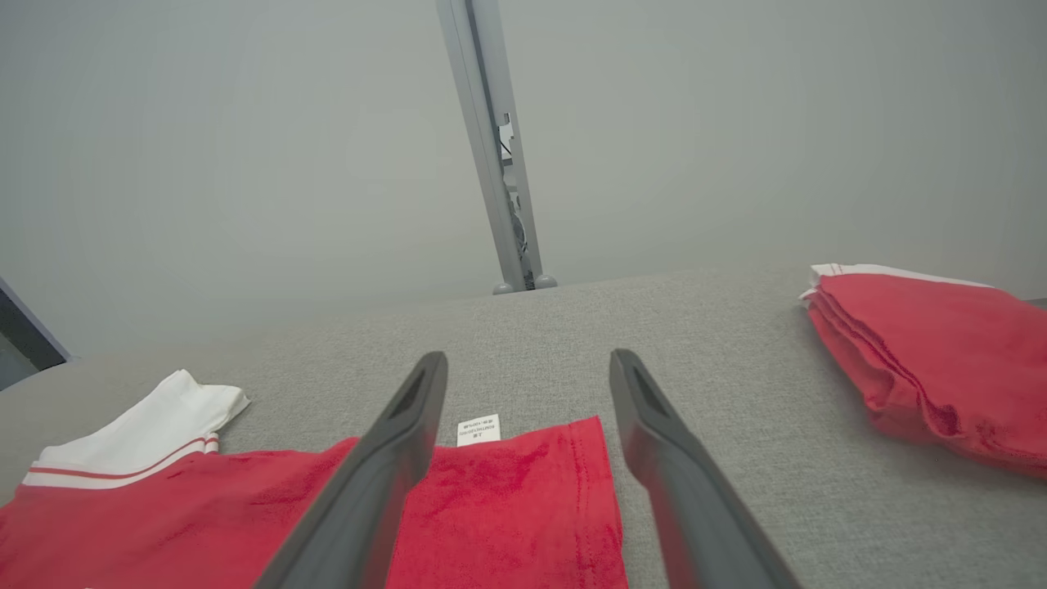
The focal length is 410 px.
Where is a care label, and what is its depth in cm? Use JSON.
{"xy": [478, 430], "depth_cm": 24.2}
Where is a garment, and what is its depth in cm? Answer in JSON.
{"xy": [510, 524], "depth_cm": 18.5}
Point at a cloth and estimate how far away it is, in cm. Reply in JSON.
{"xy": [936, 340], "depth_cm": 19.9}
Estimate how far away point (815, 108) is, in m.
0.54
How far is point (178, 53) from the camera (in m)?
0.55
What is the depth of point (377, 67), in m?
0.55
